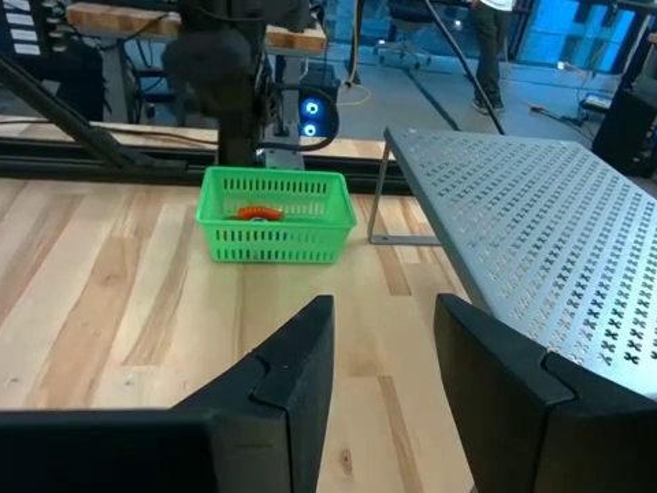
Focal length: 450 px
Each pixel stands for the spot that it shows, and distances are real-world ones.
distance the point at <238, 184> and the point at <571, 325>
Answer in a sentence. As the crow flies, the point at <238, 184> to the point at <571, 325> is 37.3 centimetres.
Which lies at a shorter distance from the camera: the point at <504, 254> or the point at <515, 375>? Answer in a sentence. In this photo, of the point at <504, 254> and the point at <515, 375>, the one closer to the camera is the point at <515, 375>.
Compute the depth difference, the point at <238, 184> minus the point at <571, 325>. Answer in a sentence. Behind the point at <571, 325>, at a greater camera distance, sits the point at <238, 184>, by 27.8 centimetres.
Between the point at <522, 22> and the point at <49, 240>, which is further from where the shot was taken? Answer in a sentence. Given the point at <49, 240> and the point at <522, 22>, the farther one from the lens is the point at <522, 22>.
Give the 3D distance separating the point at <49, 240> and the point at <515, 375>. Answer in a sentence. Between the point at <49, 240> and the point at <515, 375>, the distance is 49.7 centimetres.
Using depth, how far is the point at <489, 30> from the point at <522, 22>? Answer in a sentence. Measured point to point, the point at <489, 30> and the point at <522, 22> are 126.2 centimetres apart.
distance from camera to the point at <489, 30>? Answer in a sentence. Looking through the camera, the point at <489, 30> is about 344.1 centimetres away.
